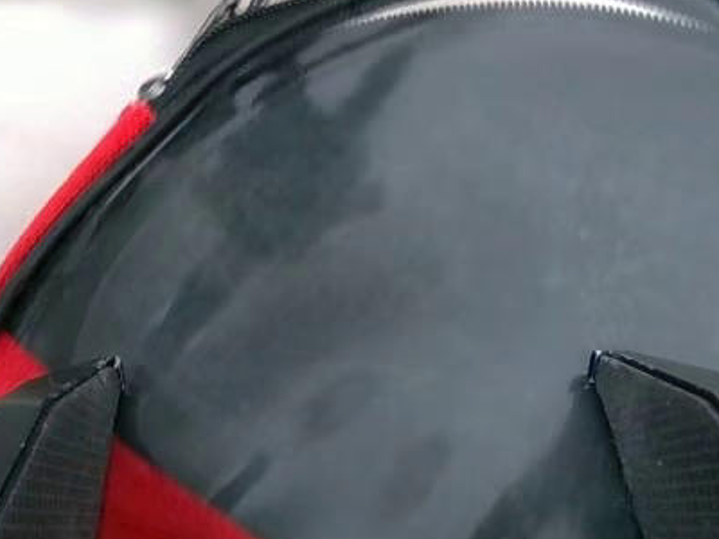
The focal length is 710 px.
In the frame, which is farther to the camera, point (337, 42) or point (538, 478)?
point (337, 42)

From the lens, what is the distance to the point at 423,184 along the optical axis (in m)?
0.12

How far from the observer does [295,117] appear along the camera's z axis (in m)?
0.13

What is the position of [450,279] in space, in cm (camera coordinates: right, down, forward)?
(1.4, 0.2, 11.4)

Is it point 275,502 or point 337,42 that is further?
point 337,42

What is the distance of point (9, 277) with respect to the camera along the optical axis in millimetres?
101

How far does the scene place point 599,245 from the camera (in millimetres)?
122

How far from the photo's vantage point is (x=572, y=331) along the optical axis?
0.11 metres

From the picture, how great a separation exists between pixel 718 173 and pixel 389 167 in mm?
58

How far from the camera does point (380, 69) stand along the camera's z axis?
13.8 cm

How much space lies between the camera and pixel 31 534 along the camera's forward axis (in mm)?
64

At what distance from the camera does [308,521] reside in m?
0.09

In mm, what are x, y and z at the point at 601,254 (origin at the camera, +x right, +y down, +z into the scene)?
(39, -2, 121)

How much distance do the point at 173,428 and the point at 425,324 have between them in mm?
41

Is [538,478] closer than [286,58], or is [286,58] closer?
[538,478]

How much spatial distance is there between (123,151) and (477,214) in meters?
0.06

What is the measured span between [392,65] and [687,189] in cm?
5.7

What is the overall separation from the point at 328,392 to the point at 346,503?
0.02m

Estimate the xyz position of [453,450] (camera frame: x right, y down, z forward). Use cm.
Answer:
(1.3, 2.5, 9.9)

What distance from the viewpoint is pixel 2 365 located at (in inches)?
3.69

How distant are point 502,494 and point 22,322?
2.87 inches
